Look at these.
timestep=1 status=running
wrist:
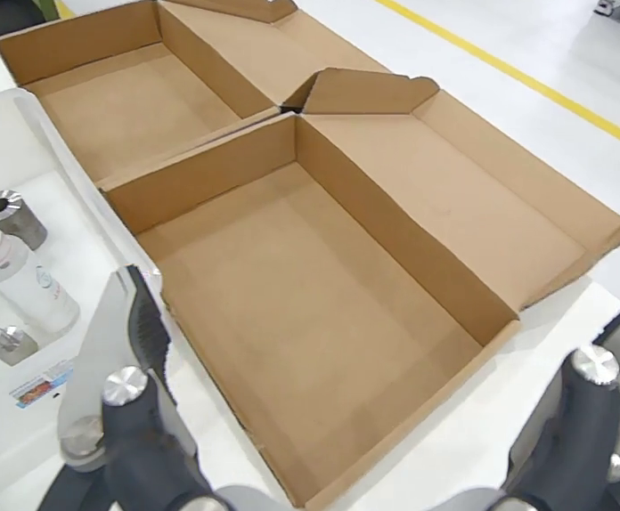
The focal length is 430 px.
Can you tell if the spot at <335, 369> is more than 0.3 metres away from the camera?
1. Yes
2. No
1.
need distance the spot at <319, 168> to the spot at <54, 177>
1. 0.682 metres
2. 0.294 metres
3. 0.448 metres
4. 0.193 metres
2.
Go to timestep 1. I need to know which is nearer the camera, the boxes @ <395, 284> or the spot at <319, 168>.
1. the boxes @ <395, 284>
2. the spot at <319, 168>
1.
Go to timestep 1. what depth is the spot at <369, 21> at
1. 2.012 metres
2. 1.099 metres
1.
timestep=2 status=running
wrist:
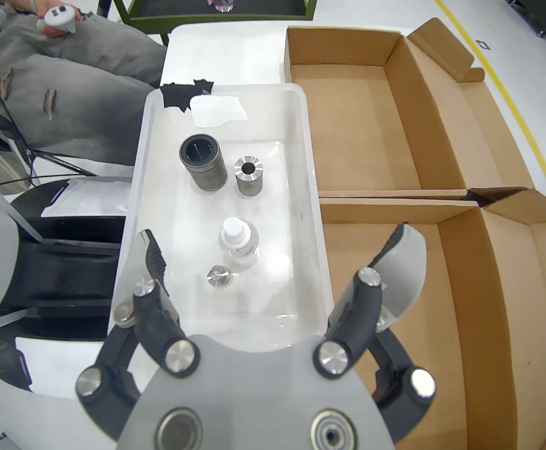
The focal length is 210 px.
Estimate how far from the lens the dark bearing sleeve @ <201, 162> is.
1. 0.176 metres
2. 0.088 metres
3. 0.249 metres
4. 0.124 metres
3.
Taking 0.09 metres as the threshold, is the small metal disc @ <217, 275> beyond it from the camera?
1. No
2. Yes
2.
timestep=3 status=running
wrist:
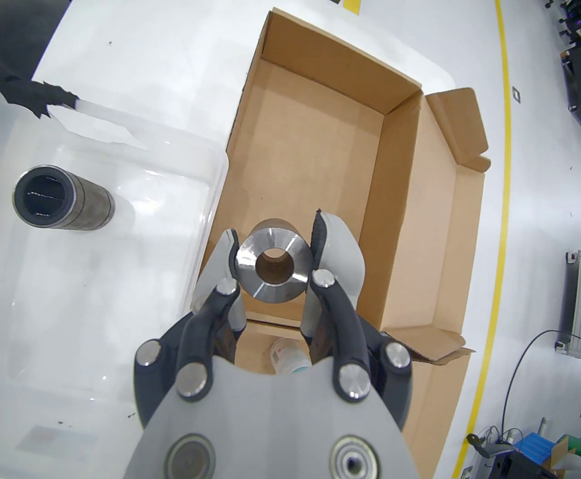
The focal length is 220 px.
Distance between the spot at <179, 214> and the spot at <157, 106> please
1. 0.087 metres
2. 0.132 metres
2.
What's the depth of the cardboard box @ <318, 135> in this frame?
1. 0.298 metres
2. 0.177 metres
1.
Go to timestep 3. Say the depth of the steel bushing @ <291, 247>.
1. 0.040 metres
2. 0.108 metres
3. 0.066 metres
2.
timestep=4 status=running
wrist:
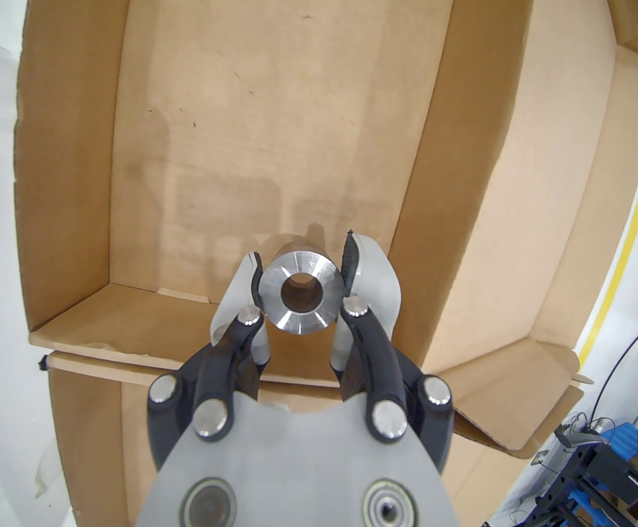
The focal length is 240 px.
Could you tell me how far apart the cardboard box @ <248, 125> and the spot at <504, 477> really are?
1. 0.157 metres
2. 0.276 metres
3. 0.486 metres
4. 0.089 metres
3.
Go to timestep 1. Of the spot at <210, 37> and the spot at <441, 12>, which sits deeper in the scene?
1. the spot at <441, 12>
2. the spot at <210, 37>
1.
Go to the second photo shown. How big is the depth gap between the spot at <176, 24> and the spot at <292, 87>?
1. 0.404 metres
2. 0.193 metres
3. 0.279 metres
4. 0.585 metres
1.
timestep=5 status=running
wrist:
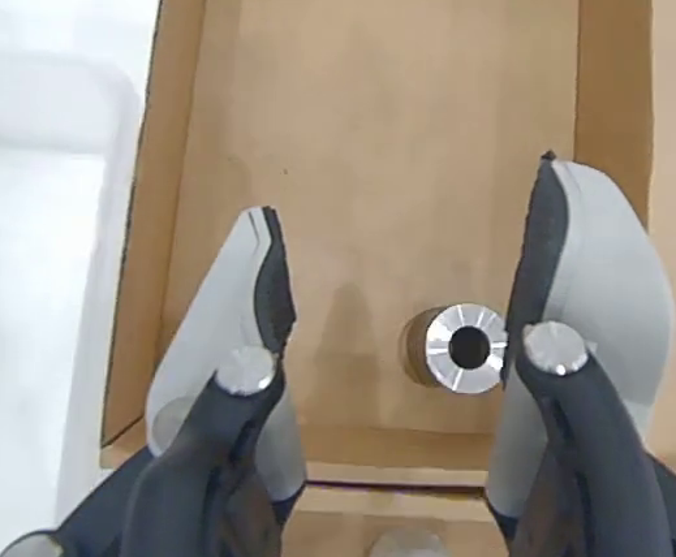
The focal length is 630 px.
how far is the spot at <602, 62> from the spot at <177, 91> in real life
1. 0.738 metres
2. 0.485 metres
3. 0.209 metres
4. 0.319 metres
3.
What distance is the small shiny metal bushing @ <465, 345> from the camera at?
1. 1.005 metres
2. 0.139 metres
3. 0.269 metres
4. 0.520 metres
3.
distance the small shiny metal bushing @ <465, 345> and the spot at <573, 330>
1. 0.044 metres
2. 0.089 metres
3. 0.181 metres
3.
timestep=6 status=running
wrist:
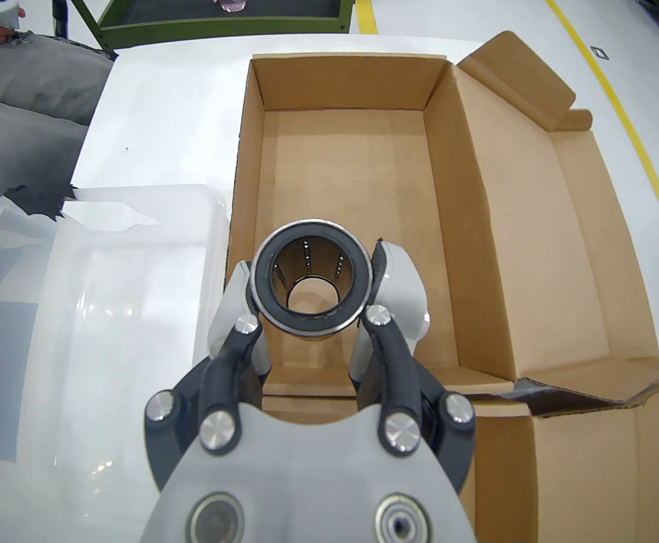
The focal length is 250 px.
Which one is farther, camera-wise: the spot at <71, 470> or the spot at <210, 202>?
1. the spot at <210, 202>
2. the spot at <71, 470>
2.
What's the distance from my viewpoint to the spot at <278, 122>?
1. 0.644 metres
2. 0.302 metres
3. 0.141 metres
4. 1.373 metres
2.
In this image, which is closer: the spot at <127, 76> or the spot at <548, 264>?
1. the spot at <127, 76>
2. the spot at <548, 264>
2.
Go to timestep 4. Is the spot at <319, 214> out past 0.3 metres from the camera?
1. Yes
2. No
2.
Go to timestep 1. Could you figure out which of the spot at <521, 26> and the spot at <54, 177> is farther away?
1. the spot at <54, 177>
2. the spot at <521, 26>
2.
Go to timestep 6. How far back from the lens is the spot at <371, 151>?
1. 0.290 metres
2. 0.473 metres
1.
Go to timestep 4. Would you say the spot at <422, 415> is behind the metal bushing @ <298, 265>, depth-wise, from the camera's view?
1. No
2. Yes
1.
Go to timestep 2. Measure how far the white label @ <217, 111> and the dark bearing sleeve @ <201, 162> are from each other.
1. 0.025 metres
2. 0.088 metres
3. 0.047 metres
2.
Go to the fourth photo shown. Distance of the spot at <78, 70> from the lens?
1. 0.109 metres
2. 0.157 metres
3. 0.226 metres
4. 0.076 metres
1.
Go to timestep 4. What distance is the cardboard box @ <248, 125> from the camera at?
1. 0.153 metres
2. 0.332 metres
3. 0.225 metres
1.
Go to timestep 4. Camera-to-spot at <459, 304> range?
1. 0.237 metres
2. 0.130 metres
2.
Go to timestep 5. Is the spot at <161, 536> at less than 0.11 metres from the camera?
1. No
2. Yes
2.
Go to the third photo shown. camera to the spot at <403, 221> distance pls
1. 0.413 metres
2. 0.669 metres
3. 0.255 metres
3.
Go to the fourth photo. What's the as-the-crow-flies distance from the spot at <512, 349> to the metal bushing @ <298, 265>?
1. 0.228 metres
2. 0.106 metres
1.
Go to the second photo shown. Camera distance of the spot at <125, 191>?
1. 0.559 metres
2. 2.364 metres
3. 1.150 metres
1.
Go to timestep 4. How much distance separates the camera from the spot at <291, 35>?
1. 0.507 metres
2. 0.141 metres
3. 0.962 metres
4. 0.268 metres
2.
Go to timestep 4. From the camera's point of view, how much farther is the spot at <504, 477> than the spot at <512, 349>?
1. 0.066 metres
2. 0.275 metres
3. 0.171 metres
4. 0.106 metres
1.
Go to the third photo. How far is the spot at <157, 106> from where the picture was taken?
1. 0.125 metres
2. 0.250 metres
2.
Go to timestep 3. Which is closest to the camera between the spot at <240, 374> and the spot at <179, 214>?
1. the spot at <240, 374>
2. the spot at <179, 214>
1.
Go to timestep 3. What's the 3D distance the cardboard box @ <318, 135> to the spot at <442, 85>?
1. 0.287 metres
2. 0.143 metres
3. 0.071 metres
1.
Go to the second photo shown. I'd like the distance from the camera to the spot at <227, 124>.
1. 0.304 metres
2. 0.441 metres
1.
